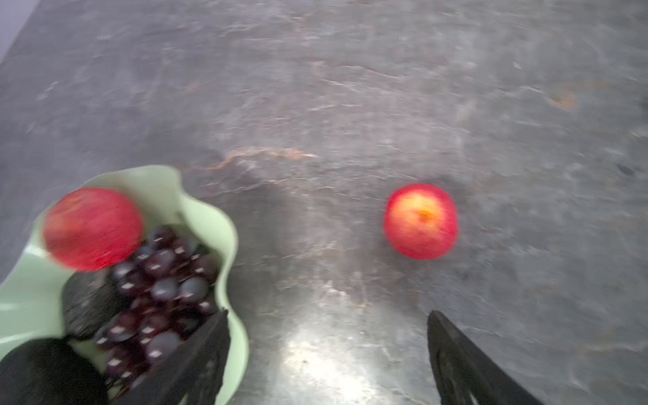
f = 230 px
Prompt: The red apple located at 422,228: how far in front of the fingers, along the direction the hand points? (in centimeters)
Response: Around 6.1 cm forward.

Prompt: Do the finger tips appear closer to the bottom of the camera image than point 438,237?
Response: Yes.

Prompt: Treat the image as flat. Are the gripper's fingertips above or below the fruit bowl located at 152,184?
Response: In the image, the gripper's fingertips are below the fruit bowl located at 152,184.

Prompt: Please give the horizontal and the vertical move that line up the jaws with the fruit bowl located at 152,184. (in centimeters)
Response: Move 14.5 cm left and 0.8 cm up to align with the fruit bowl located at 152,184.

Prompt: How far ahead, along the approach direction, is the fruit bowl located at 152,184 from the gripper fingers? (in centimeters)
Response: Approx. 11.5 cm.

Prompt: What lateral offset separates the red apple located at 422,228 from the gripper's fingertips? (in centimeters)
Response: Just about 6.4 cm right.

